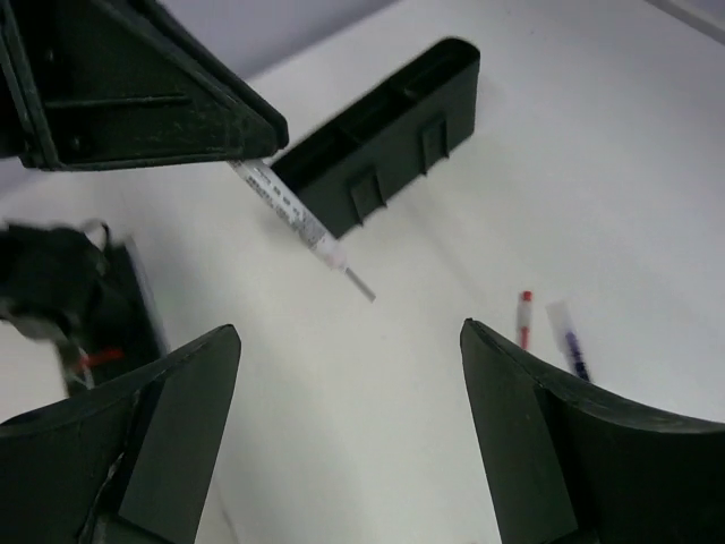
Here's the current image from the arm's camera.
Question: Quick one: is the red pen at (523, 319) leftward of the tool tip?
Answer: nope

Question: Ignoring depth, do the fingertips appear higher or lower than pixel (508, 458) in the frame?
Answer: higher

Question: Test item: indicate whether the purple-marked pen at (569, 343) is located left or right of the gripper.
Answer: right

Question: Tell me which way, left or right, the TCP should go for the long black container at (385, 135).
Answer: right

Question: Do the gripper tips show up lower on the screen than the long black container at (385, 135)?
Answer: yep

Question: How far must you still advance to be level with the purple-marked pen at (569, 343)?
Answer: 11.8 cm

